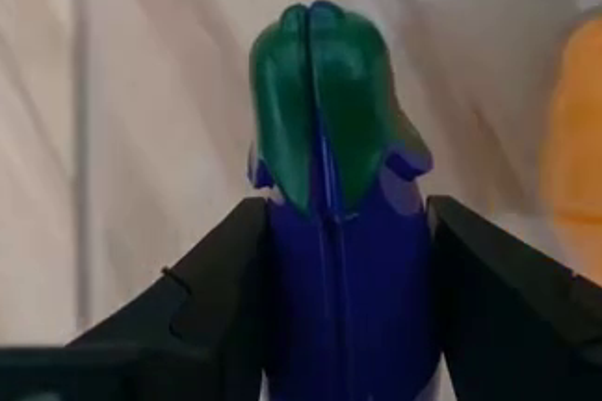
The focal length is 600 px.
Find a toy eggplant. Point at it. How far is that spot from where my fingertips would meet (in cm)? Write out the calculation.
Where the fingertips would meet: pixel (347, 222), depth ~ 10.9 cm
Toy eggplant: pixel (342, 156), depth ~ 8.1 cm
Forward = object depth - fingertip depth = 8.1 - 10.9 = -2.8 cm
Right of the fingertips ~ -0.3 cm
Down from the fingertips ~ -1.3 cm
Distance = sqrt(forward**2 + right**2 + down**2) = sqrt((-2.8)**2 + (-0.3)**2 + (-1.3)**2) = 3.1 cm
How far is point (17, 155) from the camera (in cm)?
19.1
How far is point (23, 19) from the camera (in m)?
0.18
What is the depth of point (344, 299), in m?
0.08
